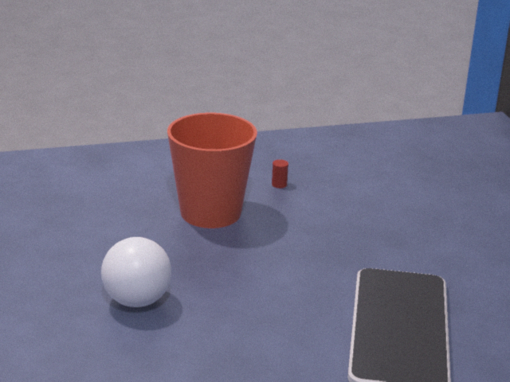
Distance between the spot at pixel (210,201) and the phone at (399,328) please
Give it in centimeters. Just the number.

22.1

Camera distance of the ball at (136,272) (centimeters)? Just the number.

79.4

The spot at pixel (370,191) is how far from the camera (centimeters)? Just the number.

101.8

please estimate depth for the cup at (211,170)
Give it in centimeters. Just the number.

90.4

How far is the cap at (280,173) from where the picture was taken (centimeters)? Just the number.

100.9

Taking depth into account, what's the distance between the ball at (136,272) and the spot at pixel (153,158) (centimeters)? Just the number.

28.8

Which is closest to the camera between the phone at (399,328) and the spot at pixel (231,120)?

phone at (399,328)

